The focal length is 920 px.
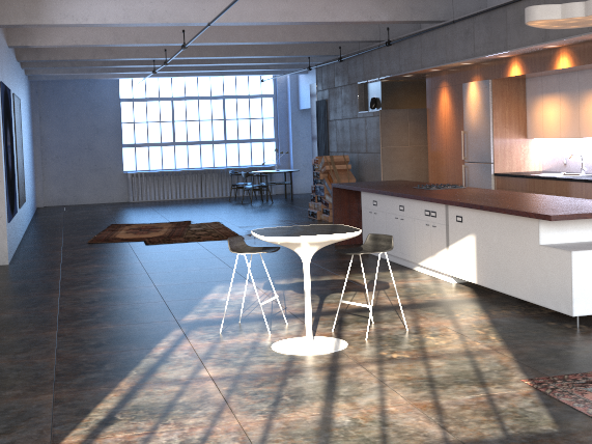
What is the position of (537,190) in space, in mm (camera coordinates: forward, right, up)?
(12476, 3274, 432)

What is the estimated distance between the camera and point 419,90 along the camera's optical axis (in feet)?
57.1

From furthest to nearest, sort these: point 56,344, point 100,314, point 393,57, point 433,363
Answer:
point 393,57 → point 100,314 → point 56,344 → point 433,363

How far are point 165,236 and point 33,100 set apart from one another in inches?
433

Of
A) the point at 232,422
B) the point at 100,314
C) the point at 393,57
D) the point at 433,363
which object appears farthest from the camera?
the point at 393,57

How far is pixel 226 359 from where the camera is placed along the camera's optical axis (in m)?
7.17

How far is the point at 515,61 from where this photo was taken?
42.1ft

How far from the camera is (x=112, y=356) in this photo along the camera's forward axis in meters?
7.41

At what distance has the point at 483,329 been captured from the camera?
7.90m

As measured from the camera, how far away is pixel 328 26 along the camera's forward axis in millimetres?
17132

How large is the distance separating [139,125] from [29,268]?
46.3 feet

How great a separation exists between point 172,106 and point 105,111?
1955 mm

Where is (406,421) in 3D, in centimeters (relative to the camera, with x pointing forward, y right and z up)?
(548, 66, -118)

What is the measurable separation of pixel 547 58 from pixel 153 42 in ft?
24.3

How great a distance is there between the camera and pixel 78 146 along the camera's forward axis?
1028 inches

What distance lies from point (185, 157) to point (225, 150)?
4.01 ft

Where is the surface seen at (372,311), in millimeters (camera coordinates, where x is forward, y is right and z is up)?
(8858, 736, -859)

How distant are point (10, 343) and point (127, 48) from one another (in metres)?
12.0

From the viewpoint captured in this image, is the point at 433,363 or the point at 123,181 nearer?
the point at 433,363

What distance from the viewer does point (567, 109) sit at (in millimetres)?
12618

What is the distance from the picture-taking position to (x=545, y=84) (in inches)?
518

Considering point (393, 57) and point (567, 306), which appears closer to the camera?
point (567, 306)

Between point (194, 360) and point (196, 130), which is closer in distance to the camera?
point (194, 360)
